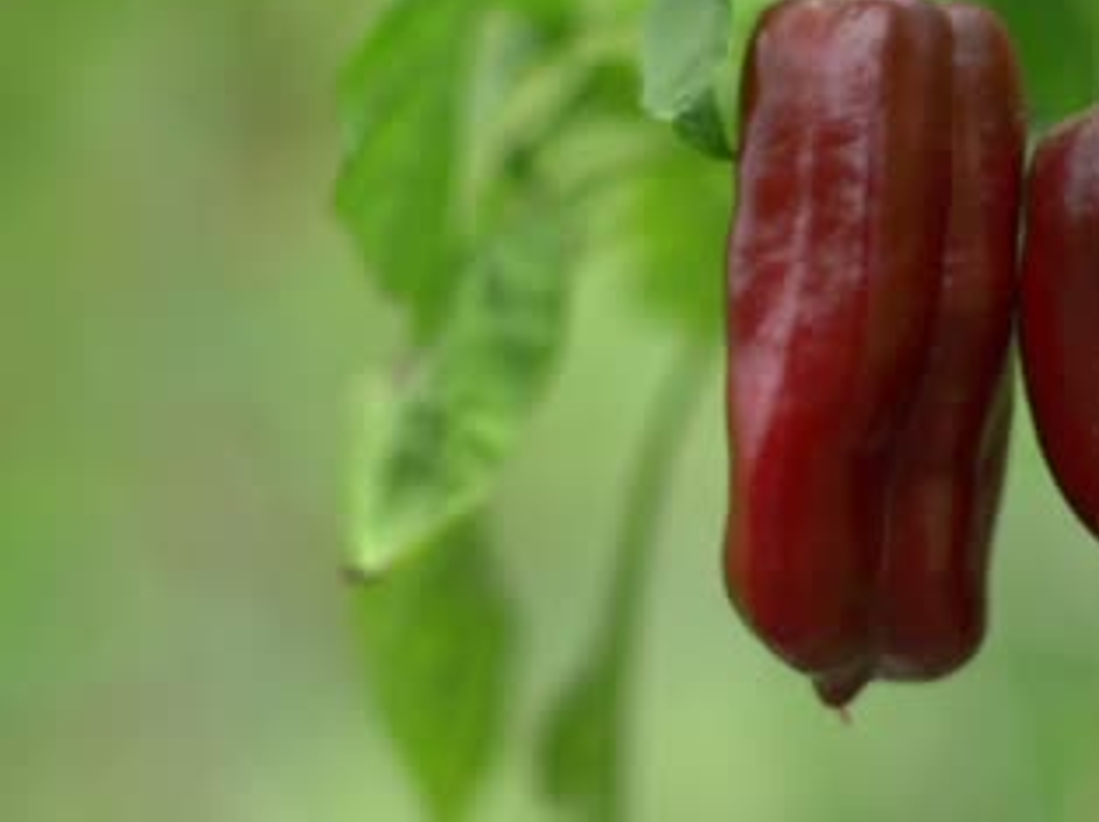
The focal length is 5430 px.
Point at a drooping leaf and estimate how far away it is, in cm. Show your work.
Location: (463, 393)
Endpoints: (365, 571), (561, 204)
Size in pixels = sqrt((561 - 365)**2 + (571 - 204)**2) = 416 px
Physical size ~ 7.3 cm
Distance = focal length * physical size / size in pixels = 5430 * 7.3 / 416 = 95.3 cm
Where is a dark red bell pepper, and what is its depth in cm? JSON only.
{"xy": [873, 334], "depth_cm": 80.1}
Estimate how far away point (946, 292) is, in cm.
79.4
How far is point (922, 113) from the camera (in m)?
0.801
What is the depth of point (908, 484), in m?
0.815
